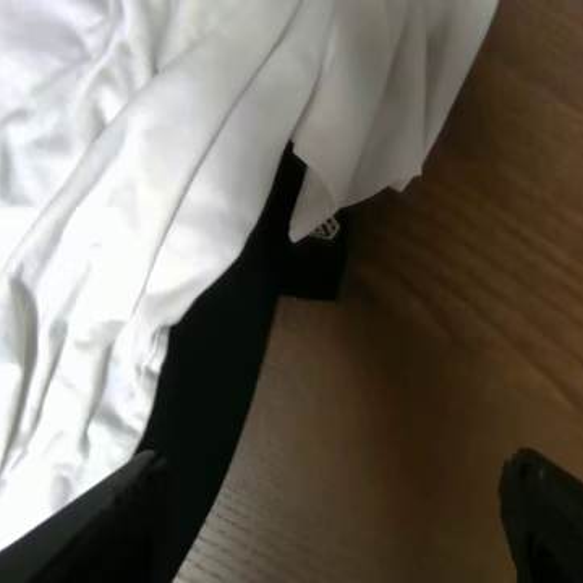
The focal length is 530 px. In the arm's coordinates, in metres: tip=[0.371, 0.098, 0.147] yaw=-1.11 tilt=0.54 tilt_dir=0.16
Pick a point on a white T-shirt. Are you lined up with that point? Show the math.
White T-shirt: at (10, 243)
Going straight down, the gripper lands at: (279, 382)
Offset right in the image ≈ -0.107 m
Offset up in the image ≈ 0.058 m
Image right, in the arm's axes = (cos(yaw), sin(yaw)) = (cos(-1.11), sin(-1.11)) = (0.445, -0.896)
Image up, in the arm's axes = (-sin(yaw), cos(yaw)) = (0.896, 0.445)
Move = offset right * image right + offset up * image up = -0.107 * (0.445, -0.896) + 0.058 * (0.896, 0.445) = (0.004, 0.122) m
New position = tip + move = (0.371, 0.098) + (0.004, 0.122) = (0.375, 0.220) m
Distance to move = sqrt(0.004^2 + 0.122^2) = 0.122 m
Lined up (within 0.02 m)? 0.122 >= 0.02, so no
